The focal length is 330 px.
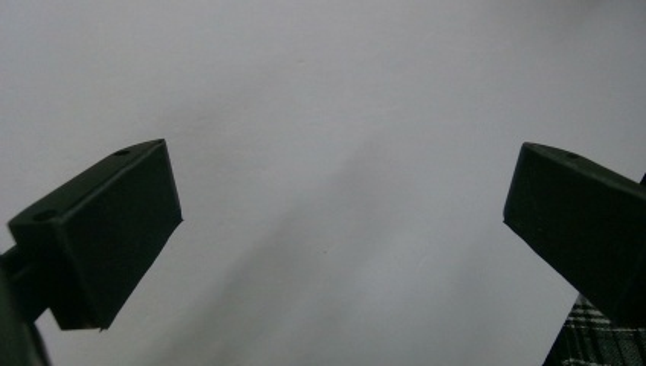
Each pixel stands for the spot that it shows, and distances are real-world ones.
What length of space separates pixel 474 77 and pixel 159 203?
0.194 m

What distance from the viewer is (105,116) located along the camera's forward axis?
0.544 ft

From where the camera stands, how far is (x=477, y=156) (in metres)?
0.180

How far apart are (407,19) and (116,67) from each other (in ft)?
0.583

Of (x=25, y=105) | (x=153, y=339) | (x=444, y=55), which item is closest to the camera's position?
(x=153, y=339)

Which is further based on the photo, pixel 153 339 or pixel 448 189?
pixel 448 189

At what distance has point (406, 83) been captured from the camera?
195 mm

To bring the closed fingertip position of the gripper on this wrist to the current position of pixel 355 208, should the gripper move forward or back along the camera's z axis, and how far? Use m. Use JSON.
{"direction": "forward", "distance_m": 0.053}

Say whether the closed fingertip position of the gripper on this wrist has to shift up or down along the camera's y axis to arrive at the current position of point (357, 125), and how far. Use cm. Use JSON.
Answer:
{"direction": "up", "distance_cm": 2.6}

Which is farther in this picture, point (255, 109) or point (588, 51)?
point (588, 51)

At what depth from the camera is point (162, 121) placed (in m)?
0.168

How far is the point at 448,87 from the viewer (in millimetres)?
197

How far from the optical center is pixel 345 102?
0.185 meters

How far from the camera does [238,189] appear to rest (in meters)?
0.158

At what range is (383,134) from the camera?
179 millimetres

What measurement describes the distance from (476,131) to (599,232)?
0.437 feet

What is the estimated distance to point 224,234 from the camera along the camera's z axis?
149mm

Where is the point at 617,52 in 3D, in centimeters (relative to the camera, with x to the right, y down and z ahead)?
(20.2, -9.0, 22.6)

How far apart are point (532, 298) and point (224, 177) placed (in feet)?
0.510

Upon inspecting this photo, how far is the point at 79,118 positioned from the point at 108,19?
0.224ft

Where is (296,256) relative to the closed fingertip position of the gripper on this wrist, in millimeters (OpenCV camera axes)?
(-17, 38, 40)

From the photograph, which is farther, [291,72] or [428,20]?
[428,20]

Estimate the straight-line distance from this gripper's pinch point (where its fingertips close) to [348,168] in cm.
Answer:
6.1

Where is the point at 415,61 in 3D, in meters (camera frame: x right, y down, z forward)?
(0.056, -0.075, 0.202)

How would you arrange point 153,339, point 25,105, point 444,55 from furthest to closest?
point 444,55
point 25,105
point 153,339

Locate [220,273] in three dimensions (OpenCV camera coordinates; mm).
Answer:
(-44, 39, 142)

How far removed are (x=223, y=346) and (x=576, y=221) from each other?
0.126m
